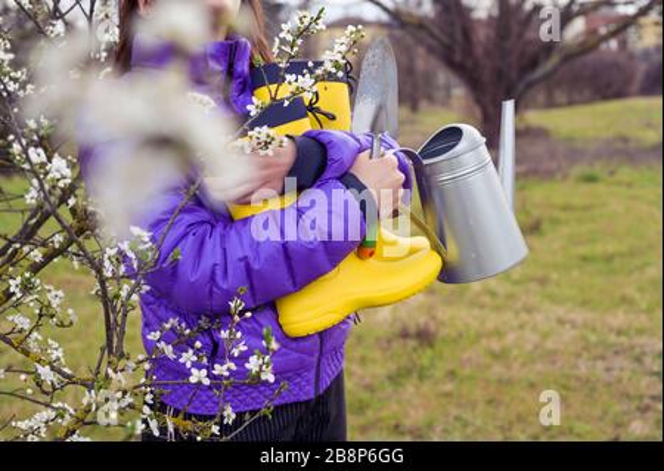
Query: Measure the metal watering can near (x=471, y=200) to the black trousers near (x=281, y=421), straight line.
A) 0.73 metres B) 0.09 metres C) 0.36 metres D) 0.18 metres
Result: C
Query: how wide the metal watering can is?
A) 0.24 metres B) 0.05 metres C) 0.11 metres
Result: C
